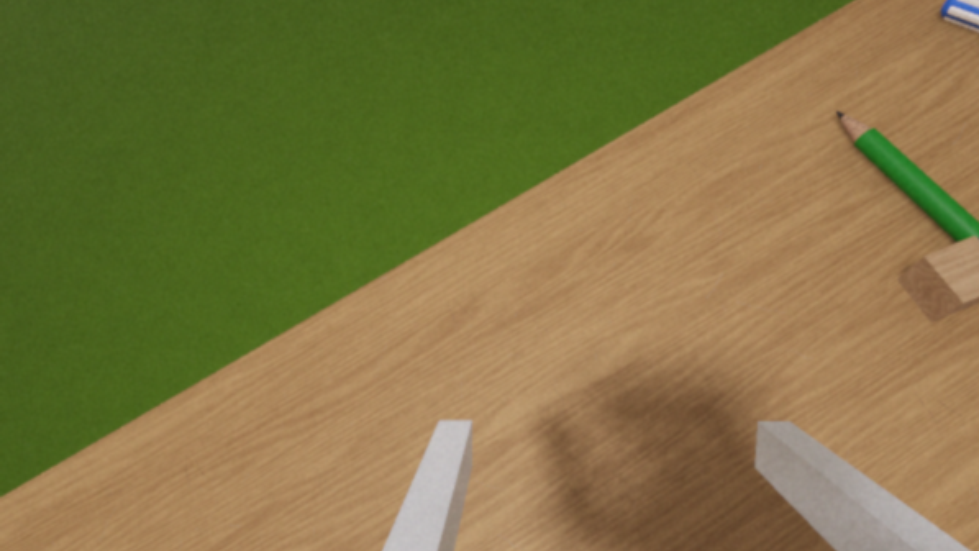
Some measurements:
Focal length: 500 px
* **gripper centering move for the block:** right 18 cm, then up 3 cm
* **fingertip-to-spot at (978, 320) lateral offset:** right 21 cm
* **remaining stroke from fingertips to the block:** 12 cm
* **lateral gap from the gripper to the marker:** right 20 cm
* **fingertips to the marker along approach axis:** 16 cm
